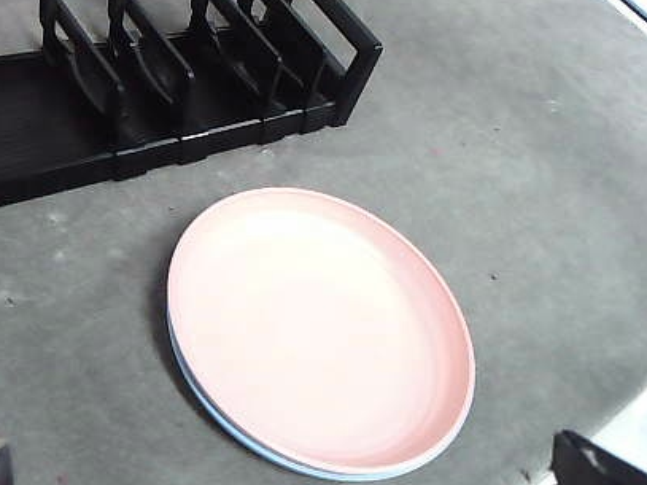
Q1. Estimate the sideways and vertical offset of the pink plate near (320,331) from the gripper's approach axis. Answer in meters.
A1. right: 0.023 and down: 0.120

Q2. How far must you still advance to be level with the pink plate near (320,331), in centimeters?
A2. 31.9

